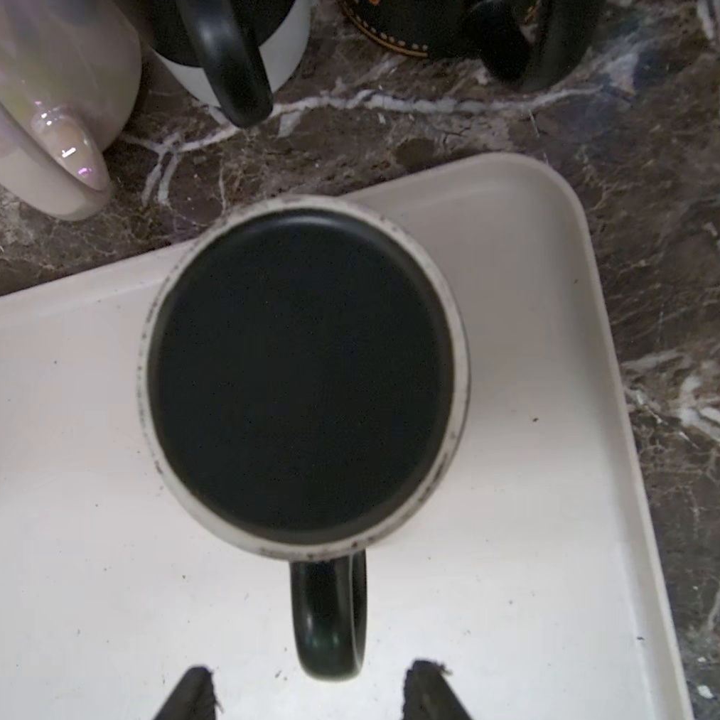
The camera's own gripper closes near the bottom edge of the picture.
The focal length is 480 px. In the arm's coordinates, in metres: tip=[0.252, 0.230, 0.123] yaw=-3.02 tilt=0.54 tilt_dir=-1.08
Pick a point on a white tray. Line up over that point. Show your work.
White tray: at (0, 512)
Where the gripper would land: (329, 631)
Offset right in the image ≈ -0.176 m
Offset up in the image ≈ 0.011 m
Image right, in the arm's axes = (cos(yaw), sin(yaw)) = (cos(-3.02), sin(-3.02)) = (-0.993, -0.121)
Image up, in the arm's axes = (-sin(yaw), cos(yaw)) = (0.121, -0.993)
Move = offset right × image right + offset up × image up = -0.176 × (-0.993, -0.121) + 0.011 × (0.121, -0.993) = (0.176, 0.010) m
Target = tip + move = (0.252, 0.230) + (0.176, 0.010) = (0.428, 0.240) m
Distance to move = √(0.176² + 0.010²) = 0.176 m
Lined up to begin with (within 0.02 m)? 0.176 ≥ 0.02, so no
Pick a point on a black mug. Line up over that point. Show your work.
Black mug: at (302, 372)
Where the gripper would land: (329, 631)
Offset right in the image ≈ -0.004 m
Offset up in the image ≈ 0.060 m
Image right, in the arm's axes = (cos(yaw), sin(yaw)) = (cos(-3.02), sin(-3.02)) = (-0.993, -0.121)
Image up, in the arm's axes = (-sin(yaw), cos(yaw)) = (0.121, -0.993)
Move = offset right × image right + offset up × image up = -0.004 × (-0.993, -0.121) + 0.060 × (0.121, -0.993) = (0.011, -0.059) m
Target = tip + move = (0.252, 0.230) + (0.011, -0.059) = (0.263, 0.171) m
Distance to move = √(0.011² + (-0.059)²) = 0.060 m
Lined up to begin with (within 0.02 m)? 0.060 ≥ 0.02, so no
